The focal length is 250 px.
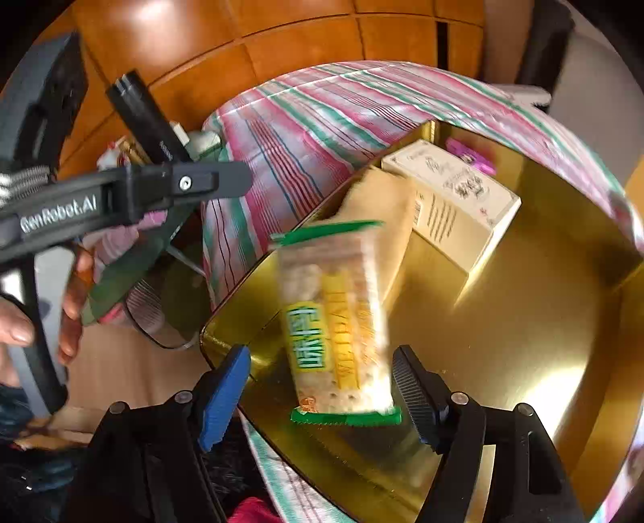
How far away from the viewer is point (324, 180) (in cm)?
24.8

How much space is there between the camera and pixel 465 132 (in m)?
0.180

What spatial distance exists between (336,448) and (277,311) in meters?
0.105

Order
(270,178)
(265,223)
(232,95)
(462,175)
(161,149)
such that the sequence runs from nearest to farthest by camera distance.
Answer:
(462,175), (265,223), (270,178), (161,149), (232,95)

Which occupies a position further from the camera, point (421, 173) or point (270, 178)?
point (270, 178)

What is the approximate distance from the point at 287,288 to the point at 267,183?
18.6 cm

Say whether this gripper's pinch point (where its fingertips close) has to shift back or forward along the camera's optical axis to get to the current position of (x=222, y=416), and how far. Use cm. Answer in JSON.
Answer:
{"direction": "back", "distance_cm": 5.2}

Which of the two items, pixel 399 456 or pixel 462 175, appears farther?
pixel 462 175

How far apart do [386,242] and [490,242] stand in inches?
2.83

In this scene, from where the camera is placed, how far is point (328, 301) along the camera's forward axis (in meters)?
0.124

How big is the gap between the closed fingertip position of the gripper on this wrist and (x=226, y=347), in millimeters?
61

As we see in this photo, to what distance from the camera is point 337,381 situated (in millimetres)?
122

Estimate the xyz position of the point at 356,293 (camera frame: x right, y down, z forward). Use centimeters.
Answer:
(1.8, 0.6, 12.3)

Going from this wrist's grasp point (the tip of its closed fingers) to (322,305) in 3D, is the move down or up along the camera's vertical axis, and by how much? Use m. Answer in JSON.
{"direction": "up", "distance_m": 0.024}

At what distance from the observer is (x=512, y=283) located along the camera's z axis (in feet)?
0.507

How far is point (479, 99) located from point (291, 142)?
1.233 feet

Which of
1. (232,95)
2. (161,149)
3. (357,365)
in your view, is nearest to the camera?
(357,365)

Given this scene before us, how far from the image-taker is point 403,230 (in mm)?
144

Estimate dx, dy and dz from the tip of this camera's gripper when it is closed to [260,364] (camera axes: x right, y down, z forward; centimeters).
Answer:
(-4.4, 2.3, 3.9)

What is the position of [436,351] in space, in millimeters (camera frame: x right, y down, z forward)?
(78, 47, 149)

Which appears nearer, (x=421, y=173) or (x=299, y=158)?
(x=421, y=173)

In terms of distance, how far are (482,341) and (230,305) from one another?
0.167 meters

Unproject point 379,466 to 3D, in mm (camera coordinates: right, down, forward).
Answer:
(37, 116, 121)

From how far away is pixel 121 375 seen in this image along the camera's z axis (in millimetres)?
805

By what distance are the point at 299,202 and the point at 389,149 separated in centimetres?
10.3

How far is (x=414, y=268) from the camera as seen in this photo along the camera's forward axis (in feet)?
0.591

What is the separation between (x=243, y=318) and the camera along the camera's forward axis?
14.9 cm
